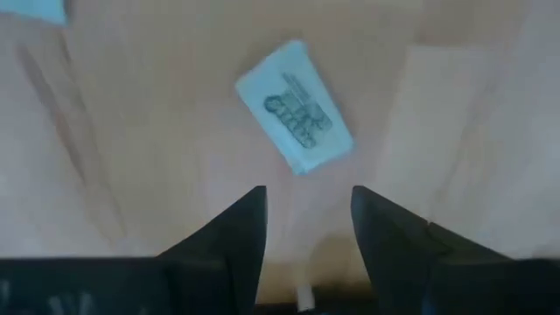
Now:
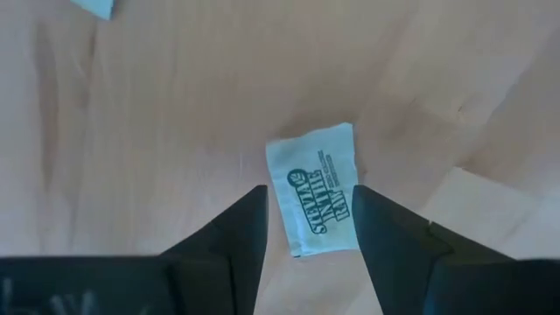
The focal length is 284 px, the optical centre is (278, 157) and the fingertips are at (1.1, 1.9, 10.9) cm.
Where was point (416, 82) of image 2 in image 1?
out of view
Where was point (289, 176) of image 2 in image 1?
[265, 105]
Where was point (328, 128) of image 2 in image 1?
[281, 50]
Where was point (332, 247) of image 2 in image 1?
[326, 156]
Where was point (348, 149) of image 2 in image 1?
[306, 63]
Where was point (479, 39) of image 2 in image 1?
out of view
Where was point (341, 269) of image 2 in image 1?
[338, 176]
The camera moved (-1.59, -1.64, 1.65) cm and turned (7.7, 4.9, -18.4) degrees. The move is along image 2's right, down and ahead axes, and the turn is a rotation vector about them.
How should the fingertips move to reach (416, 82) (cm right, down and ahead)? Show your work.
Same point in image 1: out of view, so can't triangulate
Estimated depth ≈ 9.8 cm
Right of the camera = (x − centre x) × depth / focal length = (416 − 278) × 9.8 / 284 = 4.8 cm
Down from the camera = (y − centre y) × depth / focal length = (82 − 157) × 9.8 / 284 = -2.6 cm
From the fingertips = (right, down, depth) − fingertips = (4.8, -2.6, 9.8) − (1.1, 1.9, 10.9) = (3.7, -4.5, -1.1) cm
Would the fingertips close on that exact spot? no
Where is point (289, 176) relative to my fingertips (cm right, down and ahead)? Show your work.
Same point in image 1: (265, 105)
Lens distortion: small
With the camera's turn undone = (265, 105) rotated by (-7.7, -4.9, 18.4) degrees = (252, 138)
Parallax in y = 138 − 176 = -38 px
Pixels from centre = 138 − 157 = -19 px
Depth = (focal length × move down − pixels from centre × move ahead) / parallax = (284 × (-1.64) − (-19) × 1.65) / (-38) = (-465.76 − (-31.35)) / (-38) = -434.41 / (-38) = 11.4 cm
Right of the camera = (x − centre x) × depth / focal length = (289 − 278) × 11.4 / 284 = 0.4 cm
Down from the camera = (y − centre y) × depth / focal length = (176 − 157) × 11.4 / 284 = 0.8 cm
From the fingertips = (right, down, depth) − fingertips = (0.4, 0.8, 11.4) − (1.1, 1.9, 10.9) = (-0.7, -1.1, 0.5) cm
Would the fingertips close on that exact spot? maybe
